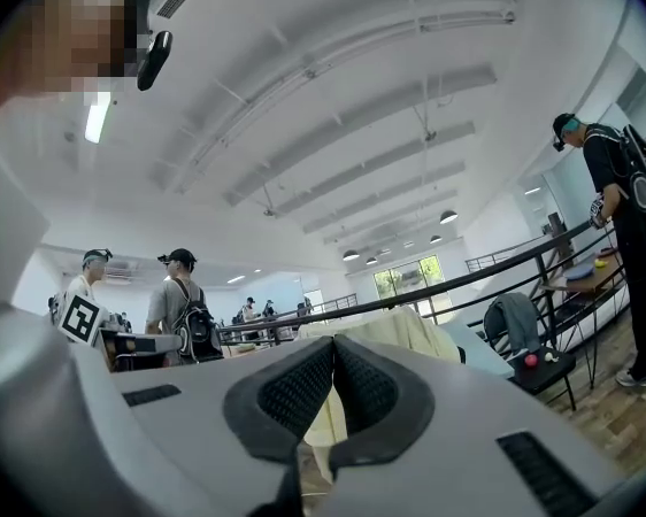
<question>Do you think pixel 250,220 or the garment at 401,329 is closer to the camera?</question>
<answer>The garment at 401,329</answer>
